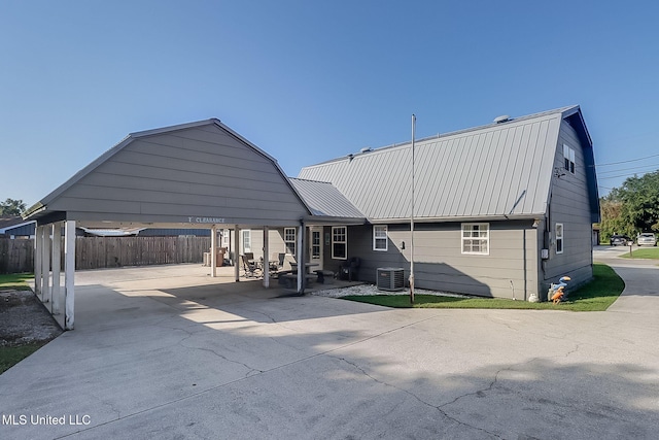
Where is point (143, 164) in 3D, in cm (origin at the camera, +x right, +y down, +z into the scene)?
(-431, -129, 792)

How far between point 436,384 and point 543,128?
10.4 metres

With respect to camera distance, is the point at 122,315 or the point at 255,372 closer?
the point at 255,372

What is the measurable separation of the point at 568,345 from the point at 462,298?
15.4 feet

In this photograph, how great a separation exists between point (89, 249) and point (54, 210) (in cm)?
1605

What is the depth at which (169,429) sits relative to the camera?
11.1 ft

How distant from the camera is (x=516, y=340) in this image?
6.47 meters

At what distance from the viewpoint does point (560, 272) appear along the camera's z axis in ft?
38.9

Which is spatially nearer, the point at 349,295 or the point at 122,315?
the point at 122,315

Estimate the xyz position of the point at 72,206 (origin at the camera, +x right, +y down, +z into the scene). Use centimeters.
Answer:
(-524, -27, 697)

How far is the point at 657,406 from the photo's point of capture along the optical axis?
12.6 feet

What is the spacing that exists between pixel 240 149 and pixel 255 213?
189 centimetres

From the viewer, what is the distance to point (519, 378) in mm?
4664

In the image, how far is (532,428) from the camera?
3385 millimetres

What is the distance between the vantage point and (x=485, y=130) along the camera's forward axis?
12.9 meters

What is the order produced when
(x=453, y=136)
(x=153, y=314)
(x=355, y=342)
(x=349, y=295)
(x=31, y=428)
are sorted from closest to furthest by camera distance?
(x=31, y=428) < (x=355, y=342) < (x=153, y=314) < (x=349, y=295) < (x=453, y=136)

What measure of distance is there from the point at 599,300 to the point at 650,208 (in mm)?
41880

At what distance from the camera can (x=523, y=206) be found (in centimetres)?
1007

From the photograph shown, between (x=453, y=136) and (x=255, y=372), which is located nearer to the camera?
(x=255, y=372)

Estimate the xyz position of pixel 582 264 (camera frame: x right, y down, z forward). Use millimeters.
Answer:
(10734, 1880, 14500)

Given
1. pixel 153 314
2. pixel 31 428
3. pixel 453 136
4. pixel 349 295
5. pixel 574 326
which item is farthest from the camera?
pixel 453 136

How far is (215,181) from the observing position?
9.20 m

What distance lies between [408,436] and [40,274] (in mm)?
13125
